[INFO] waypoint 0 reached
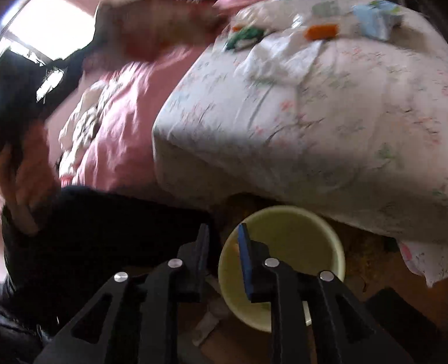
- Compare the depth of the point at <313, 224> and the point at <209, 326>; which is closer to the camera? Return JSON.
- {"result": "point at <313, 224>"}
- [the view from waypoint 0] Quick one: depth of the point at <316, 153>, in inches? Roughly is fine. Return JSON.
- {"result_in": 4}
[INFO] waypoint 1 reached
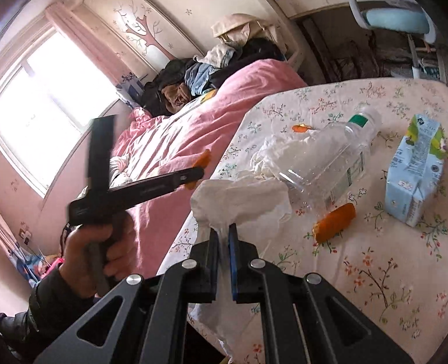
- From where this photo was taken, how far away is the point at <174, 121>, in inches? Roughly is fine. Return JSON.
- {"result_in": 31}
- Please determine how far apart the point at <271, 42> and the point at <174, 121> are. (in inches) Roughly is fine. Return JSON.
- {"result_in": 25}
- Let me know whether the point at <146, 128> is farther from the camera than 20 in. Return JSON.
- {"result": true}
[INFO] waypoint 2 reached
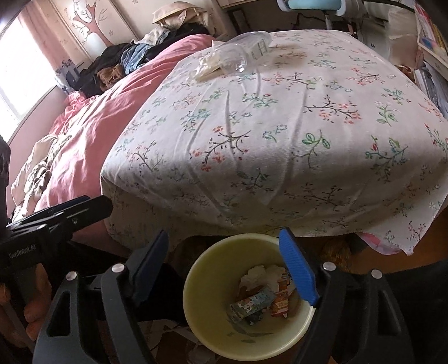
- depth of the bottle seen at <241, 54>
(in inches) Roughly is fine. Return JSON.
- {"result_in": 9}
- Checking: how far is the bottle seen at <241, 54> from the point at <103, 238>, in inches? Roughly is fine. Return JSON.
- {"result_in": 16}
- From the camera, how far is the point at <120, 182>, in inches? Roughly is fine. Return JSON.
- {"result_in": 9}
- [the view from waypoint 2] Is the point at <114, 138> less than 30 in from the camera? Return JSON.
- {"result": true}
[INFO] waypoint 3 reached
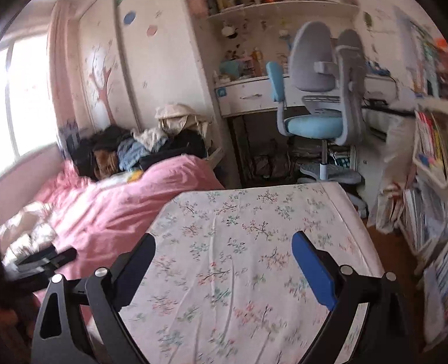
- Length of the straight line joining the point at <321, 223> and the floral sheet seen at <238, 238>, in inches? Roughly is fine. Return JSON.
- {"result_in": 7}
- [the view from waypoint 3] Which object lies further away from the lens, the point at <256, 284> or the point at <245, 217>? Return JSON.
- {"result": "point at <245, 217>"}
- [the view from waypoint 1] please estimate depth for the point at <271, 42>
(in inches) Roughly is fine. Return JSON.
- {"result_in": 26}
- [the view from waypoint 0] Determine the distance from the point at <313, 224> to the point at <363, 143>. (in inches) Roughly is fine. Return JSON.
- {"result_in": 8}
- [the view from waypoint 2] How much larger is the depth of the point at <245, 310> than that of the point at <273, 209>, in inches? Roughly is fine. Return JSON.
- {"result_in": 4}
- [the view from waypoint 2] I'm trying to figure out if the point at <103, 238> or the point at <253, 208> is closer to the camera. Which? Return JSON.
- {"result": "point at <253, 208>"}
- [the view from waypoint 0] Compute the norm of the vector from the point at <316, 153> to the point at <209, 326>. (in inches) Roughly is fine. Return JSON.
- {"result_in": 24}
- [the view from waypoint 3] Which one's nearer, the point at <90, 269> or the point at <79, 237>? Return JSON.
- {"result": "point at <90, 269>"}
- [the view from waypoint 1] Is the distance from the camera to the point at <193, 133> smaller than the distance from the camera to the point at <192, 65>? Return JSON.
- {"result": true}
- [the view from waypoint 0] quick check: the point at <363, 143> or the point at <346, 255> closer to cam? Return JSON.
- {"result": "point at <363, 143>"}
